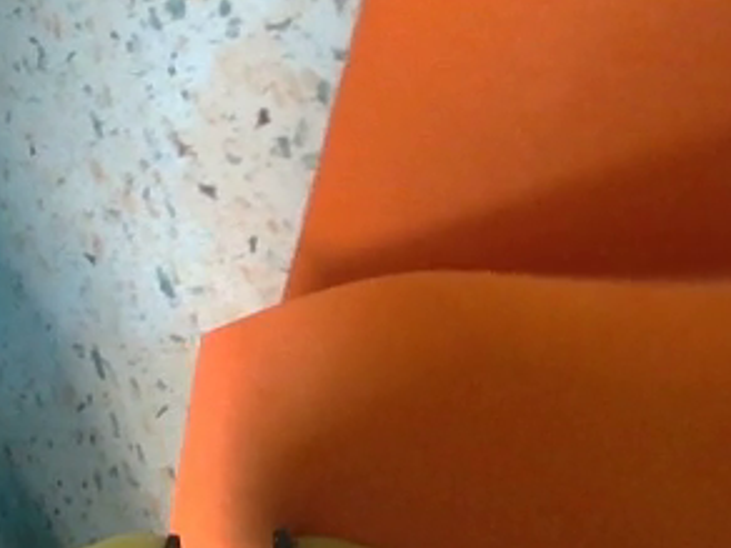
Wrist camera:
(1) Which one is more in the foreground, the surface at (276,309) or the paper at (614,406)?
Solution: paper at (614,406)
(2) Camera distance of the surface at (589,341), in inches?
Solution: 2.6
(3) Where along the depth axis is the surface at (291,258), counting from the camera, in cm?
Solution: 10.1
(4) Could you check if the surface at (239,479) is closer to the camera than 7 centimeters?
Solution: no
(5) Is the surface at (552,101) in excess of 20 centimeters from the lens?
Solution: no
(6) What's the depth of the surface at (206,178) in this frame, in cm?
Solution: 11.0
